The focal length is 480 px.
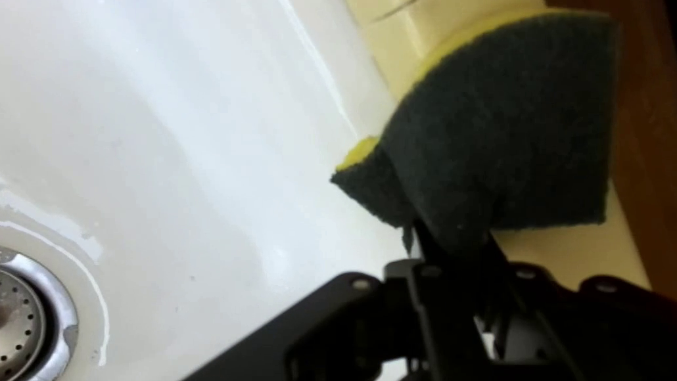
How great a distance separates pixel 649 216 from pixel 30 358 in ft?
5.154

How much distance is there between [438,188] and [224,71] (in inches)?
8.31

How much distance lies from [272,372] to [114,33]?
0.259 m

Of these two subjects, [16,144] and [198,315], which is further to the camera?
[198,315]

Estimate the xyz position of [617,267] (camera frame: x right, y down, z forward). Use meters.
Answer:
(0.109, 0.030, 0.183)

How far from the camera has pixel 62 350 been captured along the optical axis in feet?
1.033

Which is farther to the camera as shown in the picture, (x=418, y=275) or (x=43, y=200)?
(x=43, y=200)

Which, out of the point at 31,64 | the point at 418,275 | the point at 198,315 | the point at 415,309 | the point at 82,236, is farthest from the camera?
the point at 198,315

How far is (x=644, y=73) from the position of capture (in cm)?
129.5

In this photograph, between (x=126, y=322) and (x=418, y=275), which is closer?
(x=418, y=275)

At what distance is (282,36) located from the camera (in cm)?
31.0

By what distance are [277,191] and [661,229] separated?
1.516 meters

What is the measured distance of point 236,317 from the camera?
337 mm

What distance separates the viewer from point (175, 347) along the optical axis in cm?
33.0

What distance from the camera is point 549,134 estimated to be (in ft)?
0.404

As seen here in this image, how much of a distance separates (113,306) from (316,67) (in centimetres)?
20.3

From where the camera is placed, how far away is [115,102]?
293mm

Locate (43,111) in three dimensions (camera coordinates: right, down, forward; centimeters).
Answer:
(-16.8, -4.5, 28.4)

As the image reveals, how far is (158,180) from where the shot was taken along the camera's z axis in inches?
12.10

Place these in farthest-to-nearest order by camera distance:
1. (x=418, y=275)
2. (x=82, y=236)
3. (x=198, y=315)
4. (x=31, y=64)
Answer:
1. (x=198, y=315)
2. (x=82, y=236)
3. (x=31, y=64)
4. (x=418, y=275)

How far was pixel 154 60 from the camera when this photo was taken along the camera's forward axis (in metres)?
0.294

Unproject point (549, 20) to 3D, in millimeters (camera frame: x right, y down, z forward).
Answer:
(48, -39, 108)

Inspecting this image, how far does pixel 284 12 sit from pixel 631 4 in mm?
1273
